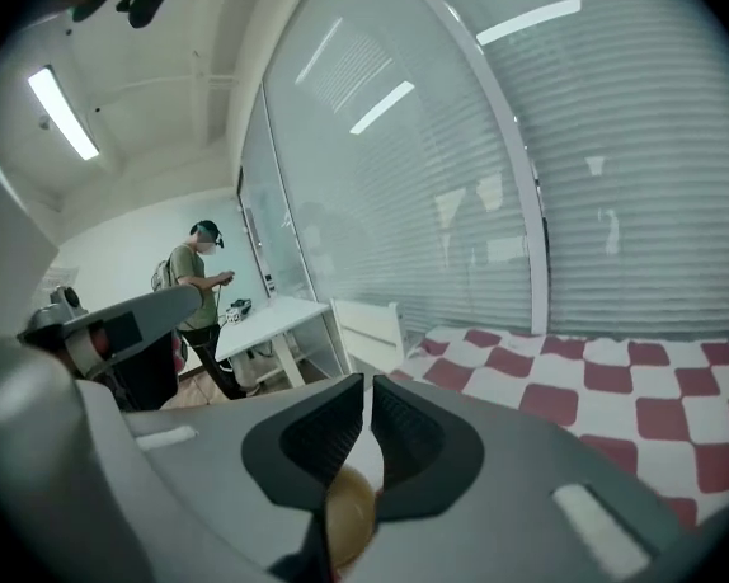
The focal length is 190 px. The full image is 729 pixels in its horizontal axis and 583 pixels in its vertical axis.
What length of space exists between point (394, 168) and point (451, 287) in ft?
1.129

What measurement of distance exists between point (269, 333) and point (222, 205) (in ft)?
8.239

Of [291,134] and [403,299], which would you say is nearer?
[403,299]

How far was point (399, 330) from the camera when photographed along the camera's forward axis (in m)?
0.476

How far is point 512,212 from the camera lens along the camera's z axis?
28.9 cm

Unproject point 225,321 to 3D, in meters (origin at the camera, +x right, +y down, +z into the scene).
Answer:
(-0.910, 0.206, 1.108)

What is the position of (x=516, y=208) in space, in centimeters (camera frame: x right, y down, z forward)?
(28.2, -15.2, 28.1)

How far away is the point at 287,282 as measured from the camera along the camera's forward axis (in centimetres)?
144.9

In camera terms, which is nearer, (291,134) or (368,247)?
(368,247)

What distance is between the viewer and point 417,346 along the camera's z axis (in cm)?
41.5

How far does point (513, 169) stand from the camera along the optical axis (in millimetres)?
255

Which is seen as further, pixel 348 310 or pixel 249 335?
pixel 249 335

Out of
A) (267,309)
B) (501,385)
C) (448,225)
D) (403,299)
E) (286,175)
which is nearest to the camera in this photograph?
(501,385)

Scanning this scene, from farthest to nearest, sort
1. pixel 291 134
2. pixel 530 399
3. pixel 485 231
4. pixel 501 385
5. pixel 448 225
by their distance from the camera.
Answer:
1. pixel 291 134
2. pixel 448 225
3. pixel 485 231
4. pixel 501 385
5. pixel 530 399

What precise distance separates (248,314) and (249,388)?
0.838m

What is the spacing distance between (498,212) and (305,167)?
789 millimetres

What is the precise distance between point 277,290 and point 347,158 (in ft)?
5.103

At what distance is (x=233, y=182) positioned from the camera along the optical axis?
2144 mm

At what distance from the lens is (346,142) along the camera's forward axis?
1.723 ft

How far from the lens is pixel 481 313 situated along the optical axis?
411 mm

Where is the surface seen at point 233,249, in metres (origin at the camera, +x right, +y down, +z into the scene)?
(-1.838, -0.568, 2.364)

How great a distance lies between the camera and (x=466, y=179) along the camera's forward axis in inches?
12.98

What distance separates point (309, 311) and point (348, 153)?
2.438 ft
